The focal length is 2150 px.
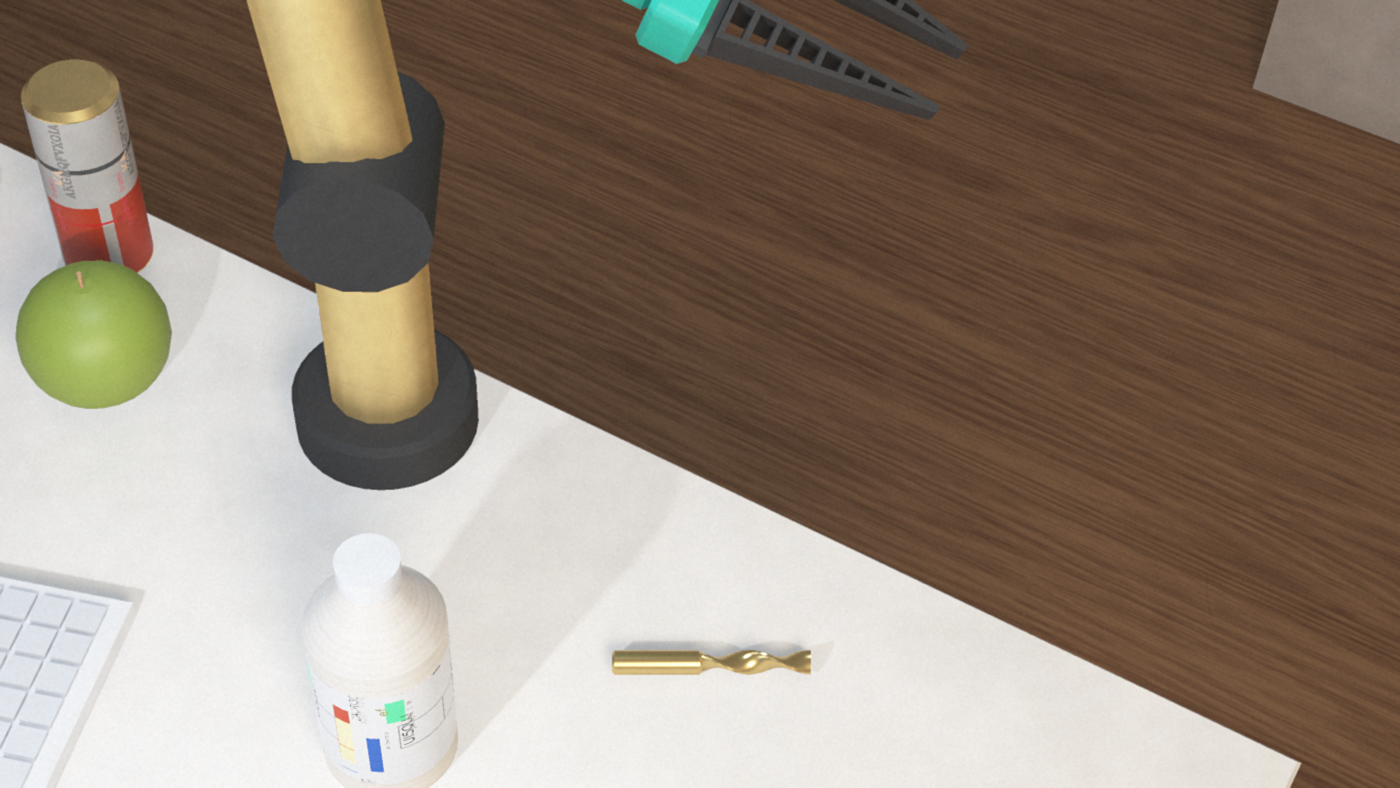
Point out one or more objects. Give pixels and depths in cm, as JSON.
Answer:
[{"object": "can", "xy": [88, 164], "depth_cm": 120.1}]

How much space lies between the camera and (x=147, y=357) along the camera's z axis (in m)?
1.178

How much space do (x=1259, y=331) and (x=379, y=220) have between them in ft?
5.253

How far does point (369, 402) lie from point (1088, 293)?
1451 millimetres

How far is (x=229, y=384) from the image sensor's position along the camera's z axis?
48.35 inches

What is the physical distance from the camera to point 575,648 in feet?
3.664

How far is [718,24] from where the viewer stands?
1.007 metres

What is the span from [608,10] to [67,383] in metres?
1.686

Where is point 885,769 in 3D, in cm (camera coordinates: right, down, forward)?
(9.3, 18.8, 107.5)

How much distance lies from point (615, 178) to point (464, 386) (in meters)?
1.394

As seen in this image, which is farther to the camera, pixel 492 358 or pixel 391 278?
pixel 492 358

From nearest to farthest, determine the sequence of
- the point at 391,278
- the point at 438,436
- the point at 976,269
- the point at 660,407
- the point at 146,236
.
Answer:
the point at 391,278 < the point at 438,436 < the point at 146,236 < the point at 660,407 < the point at 976,269

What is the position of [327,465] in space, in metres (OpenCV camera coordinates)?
(-0.203, 0.039, 1.173)

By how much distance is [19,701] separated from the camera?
1063 millimetres

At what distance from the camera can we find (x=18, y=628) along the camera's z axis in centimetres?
109.2

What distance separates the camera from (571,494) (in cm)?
118.4

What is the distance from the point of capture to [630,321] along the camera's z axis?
240.4 centimetres

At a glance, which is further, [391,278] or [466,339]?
[466,339]
